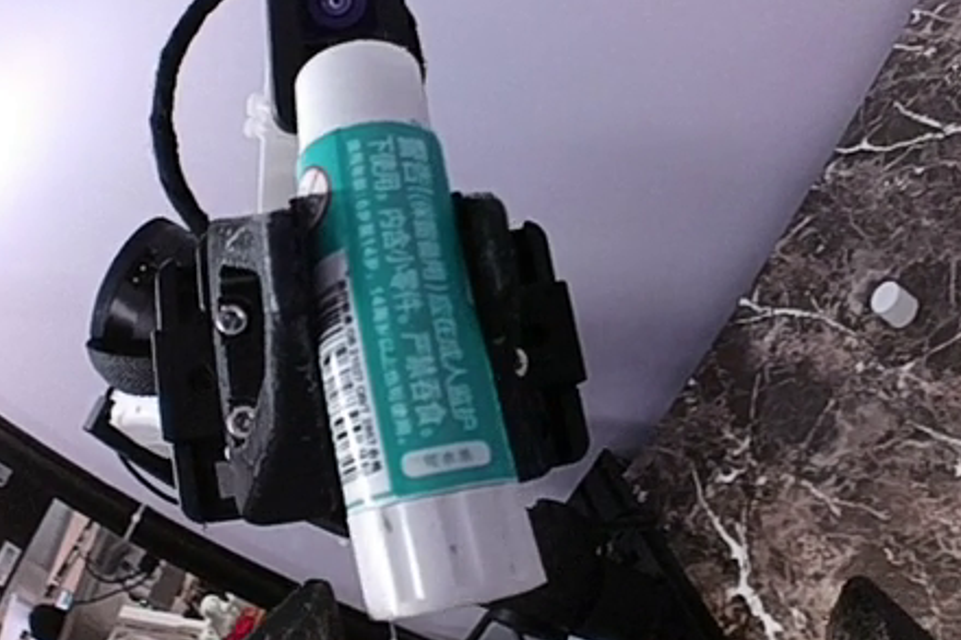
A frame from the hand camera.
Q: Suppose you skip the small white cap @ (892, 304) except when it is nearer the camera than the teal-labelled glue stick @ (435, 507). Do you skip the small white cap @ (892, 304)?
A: Yes.
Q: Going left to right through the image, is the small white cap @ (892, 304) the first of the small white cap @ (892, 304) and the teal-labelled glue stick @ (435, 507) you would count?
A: No.
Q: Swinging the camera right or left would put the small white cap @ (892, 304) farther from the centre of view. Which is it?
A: Left.
